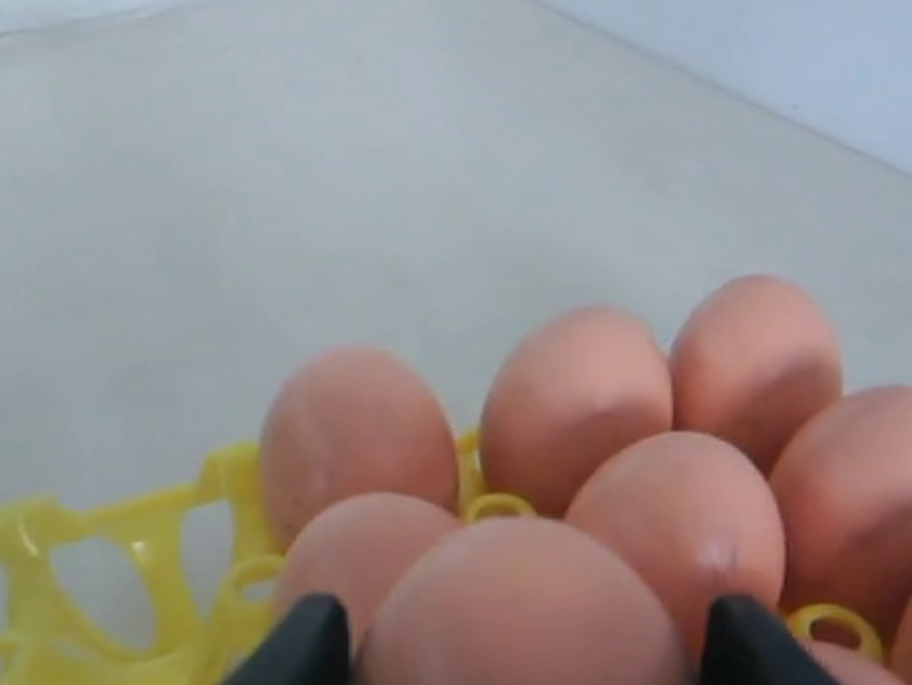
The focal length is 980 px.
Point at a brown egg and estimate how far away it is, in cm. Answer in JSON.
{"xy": [580, 391], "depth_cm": 20.4}
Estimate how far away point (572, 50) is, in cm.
59.4
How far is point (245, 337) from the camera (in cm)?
34.7
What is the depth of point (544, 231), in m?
0.408
